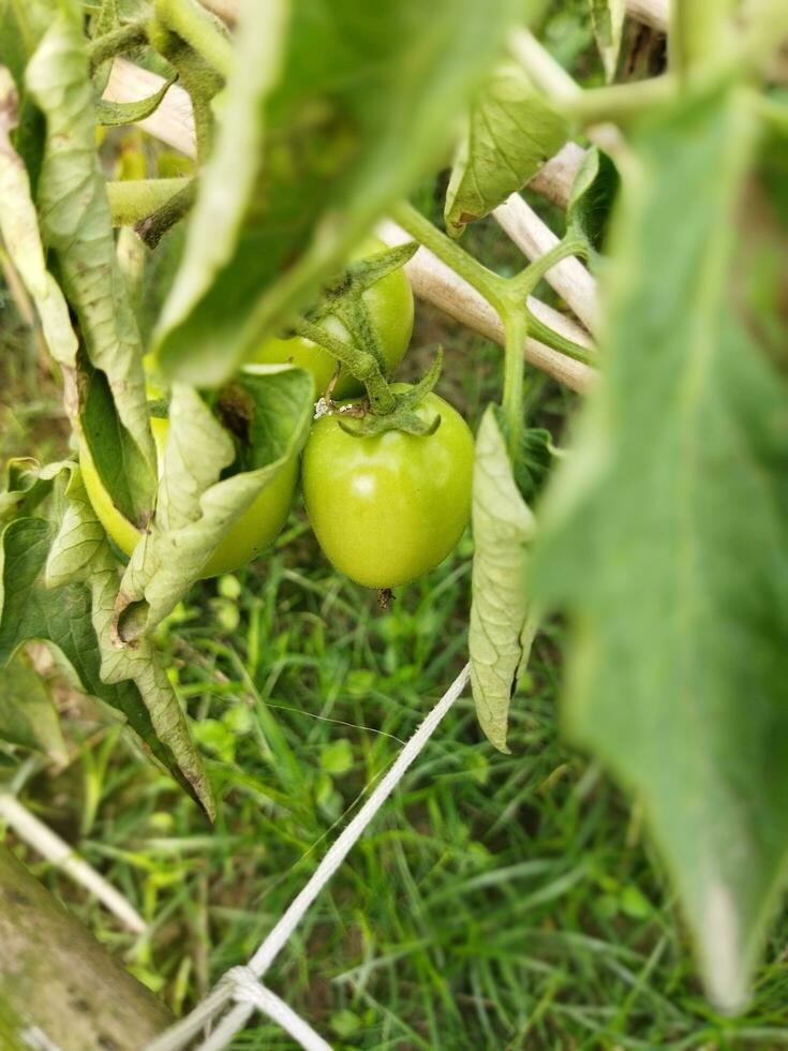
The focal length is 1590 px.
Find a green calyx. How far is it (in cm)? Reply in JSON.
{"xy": [400, 410], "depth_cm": 44.9}
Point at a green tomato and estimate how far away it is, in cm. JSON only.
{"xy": [238, 533], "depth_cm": 42.3}
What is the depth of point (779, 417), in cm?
25.7
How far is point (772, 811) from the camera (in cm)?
25.7
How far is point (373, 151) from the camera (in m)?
0.26
